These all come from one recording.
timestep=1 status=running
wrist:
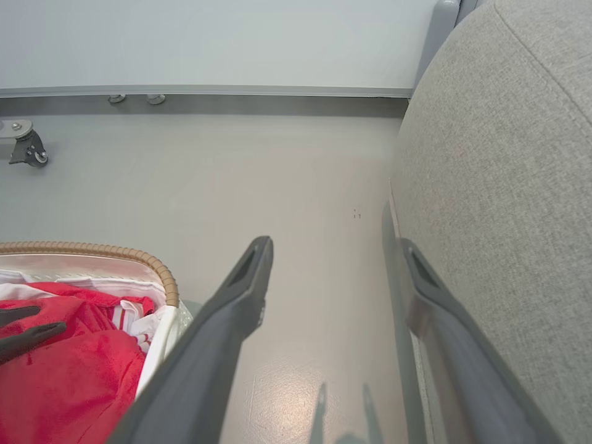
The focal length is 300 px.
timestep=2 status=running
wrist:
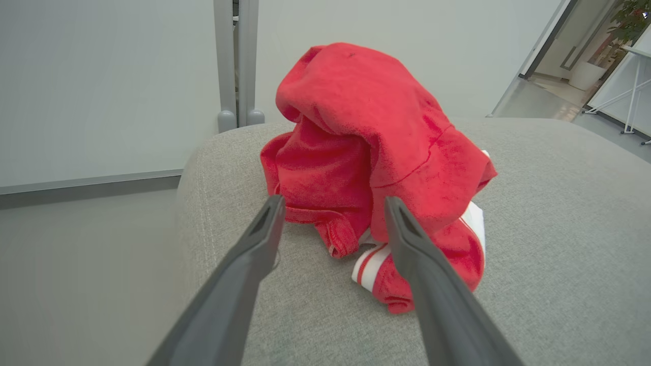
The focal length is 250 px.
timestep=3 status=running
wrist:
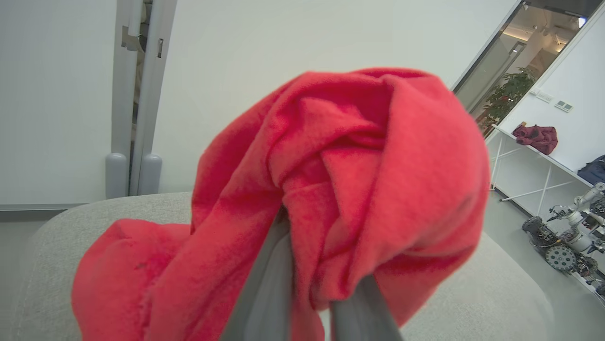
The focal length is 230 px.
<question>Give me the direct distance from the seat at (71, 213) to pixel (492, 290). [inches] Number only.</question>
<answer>29.5</answer>
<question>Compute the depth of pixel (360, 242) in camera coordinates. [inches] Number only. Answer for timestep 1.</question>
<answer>18.6</answer>
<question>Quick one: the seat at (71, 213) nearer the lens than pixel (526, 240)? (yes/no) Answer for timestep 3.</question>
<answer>yes</answer>
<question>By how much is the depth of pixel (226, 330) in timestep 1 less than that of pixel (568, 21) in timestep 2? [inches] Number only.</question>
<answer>110.0</answer>
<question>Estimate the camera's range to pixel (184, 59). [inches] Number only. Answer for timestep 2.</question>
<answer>19.2</answer>
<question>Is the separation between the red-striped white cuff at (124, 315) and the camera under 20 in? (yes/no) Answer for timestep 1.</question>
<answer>yes</answer>
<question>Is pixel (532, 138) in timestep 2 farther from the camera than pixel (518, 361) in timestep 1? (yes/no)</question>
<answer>yes</answer>
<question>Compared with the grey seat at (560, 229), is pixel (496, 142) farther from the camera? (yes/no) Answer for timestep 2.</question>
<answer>yes</answer>
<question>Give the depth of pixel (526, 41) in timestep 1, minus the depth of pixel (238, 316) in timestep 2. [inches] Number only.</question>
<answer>4.5</answer>
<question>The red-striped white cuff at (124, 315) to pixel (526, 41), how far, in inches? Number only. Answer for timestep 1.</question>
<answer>17.1</answer>
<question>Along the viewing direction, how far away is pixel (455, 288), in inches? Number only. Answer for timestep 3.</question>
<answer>16.7</answer>
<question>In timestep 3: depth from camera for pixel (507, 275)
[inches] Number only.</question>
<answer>21.9</answer>
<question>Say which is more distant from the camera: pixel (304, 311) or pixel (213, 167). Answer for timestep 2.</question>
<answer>pixel (213, 167)</answer>
